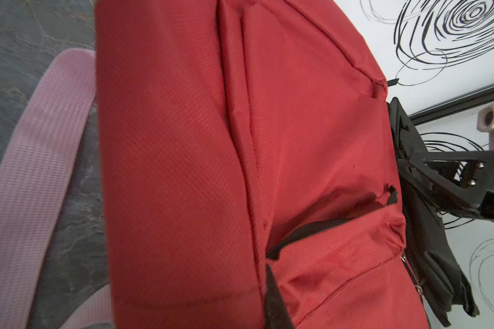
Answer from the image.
If a pan meant to centre the pink strap at [39, 169] went the wrong way, which edge of the view would the pink strap at [39, 169] drift toward, right or left? left
From the point of view of a person staring straight into this camera, is the pink strap at [39, 169] toward their left or right? right
